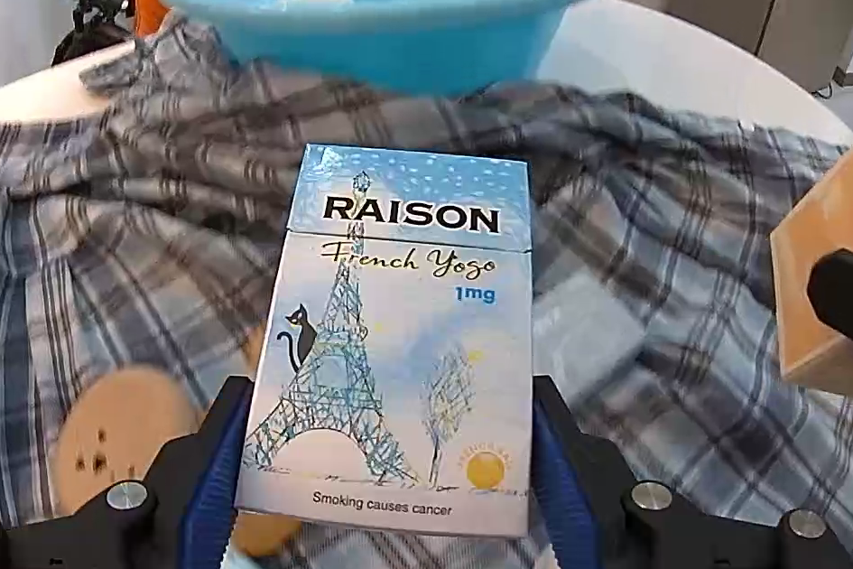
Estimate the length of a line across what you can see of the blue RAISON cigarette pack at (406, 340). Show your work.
Physical size: about 5.4 cm
Opposite edges: (268, 328), (530, 352)
Size in pixels = sqrt((530 - 268)^2 + (352 - 328)^2) = 263 px
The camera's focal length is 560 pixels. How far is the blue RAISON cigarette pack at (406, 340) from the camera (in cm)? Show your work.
Distance from the camera = focal length * physical size / size in pixels = 560 * 5.4 / 263 = 11.5 cm
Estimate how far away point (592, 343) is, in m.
0.23
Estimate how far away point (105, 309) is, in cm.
27.5
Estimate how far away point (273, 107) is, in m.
0.27
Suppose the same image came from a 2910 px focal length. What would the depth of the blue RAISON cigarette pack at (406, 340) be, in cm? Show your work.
Distance from the camera = focal length * physical size / size in pixels = 2910 * 5.4 / 263 = 59.7 cm
